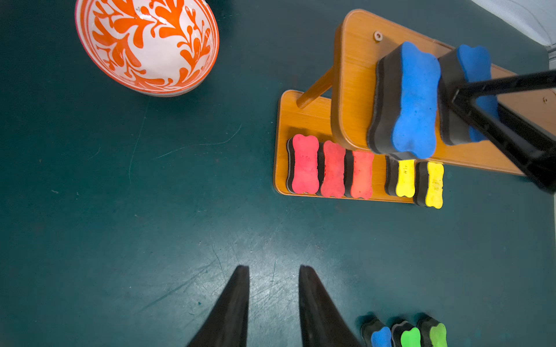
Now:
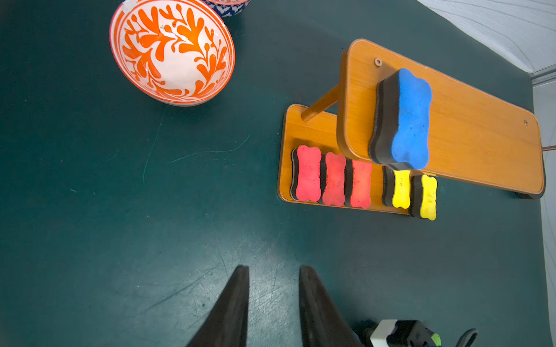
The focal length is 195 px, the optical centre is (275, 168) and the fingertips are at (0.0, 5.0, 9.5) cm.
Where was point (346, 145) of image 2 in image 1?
[342, 135]
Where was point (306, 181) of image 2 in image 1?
[303, 173]
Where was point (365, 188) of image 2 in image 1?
[366, 177]
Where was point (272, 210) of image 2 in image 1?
[268, 204]
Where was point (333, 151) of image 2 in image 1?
[331, 139]
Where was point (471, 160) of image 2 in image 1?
[482, 146]
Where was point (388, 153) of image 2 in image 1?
[389, 141]
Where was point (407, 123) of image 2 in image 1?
[412, 106]
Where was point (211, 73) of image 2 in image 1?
[196, 59]
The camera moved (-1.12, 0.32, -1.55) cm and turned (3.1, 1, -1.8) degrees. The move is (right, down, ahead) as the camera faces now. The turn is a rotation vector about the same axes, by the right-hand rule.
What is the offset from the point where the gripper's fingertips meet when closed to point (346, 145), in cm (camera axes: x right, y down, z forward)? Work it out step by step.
Match in image 1: (342, 135)
Lens distortion: small
Corrected for the turn = (342, 135) rotated by (-3.1, -1, 1.8) degrees = (339, 148)
Disparity in x = 339 − 346 = -7 px, too small to triangulate
Depth ≈ 14.9 cm
Right of the camera ≈ 5.5 cm
Down from the camera ≈ -1.6 cm
From the fingertips = (right, down, depth) − fingertips = (5.5, -1.6, 14.9) − (0.0, 5.0, 9.5) = (5.5, -6.6, 5.4) cm
Between the fingers? no
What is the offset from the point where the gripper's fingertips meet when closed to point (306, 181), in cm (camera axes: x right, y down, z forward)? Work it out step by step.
Match in image 1: (303, 173)
Lens distortion: small
Corrected for the turn = (303, 173) rotated by (-3.1, -1, 1.8) degrees = (299, 184)
Disparity in x = 299 − 306 = -7 px, too small to triangulate
Depth ≈ 25.9 cm
Right of the camera = (x − centre x) × depth / focal length = (306 − 275) × 25.9 / 195 = 4.1 cm
Down from the camera = (y − centre y) × depth / focal length = (181 − 168) × 25.9 / 195 = 1.7 cm
From the fingertips = (right, down, depth) − fingertips = (4.1, 1.7, 25.9) − (0.0, 5.0, 9.5) = (4.1, -3.3, 16.4) cm
Between the fingers? no
